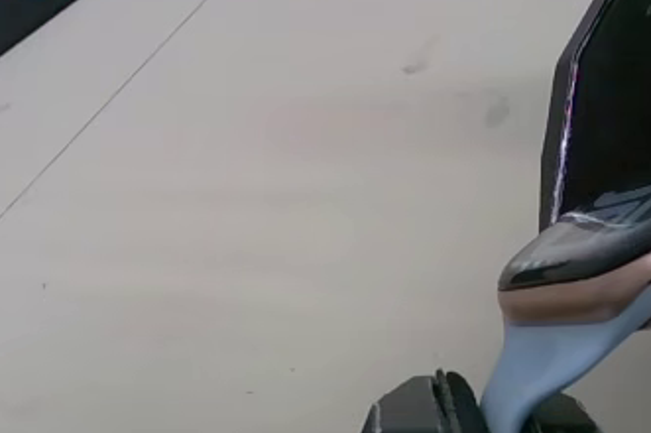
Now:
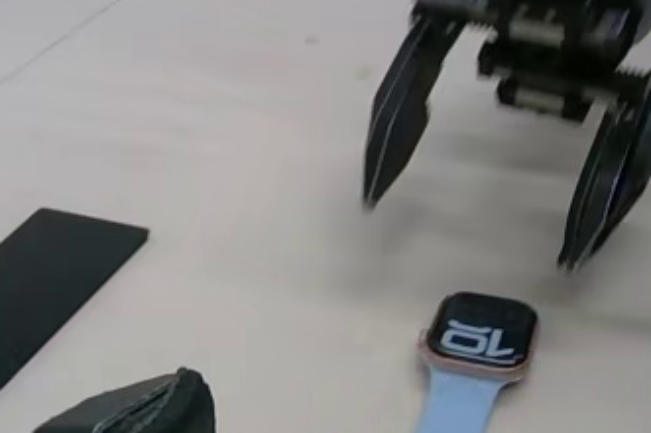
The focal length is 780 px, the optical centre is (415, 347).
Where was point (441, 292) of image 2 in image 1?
out of view
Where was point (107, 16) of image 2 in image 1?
[145, 78]
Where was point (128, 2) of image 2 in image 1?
[172, 51]
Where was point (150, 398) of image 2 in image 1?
on the gripper
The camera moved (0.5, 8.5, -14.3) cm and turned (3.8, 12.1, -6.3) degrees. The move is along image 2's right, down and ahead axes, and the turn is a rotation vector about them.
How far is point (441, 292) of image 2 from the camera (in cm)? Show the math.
In image 1: out of view, so can't triangulate
Depth by eye ≈ 29.0 cm
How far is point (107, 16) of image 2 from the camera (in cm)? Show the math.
In image 1: (145, 78)
Lens distortion: small
With the camera's turn undone = (145, 78) rotated by (-3.8, -12.1, 6.3) degrees = (-16, 72)
Shift in x = -16 - 107 = -123 px
Pixels from centre = -16 - 415 = -431 px
Depth = (focal length · move right - pixels from centre · move ahead) / shift = (780 · 0.5 - (-431) · (-14.3)) / (-123) = (390 - 6163.3) / (-123) = -5773.3 / (-123) = 46.9 cm
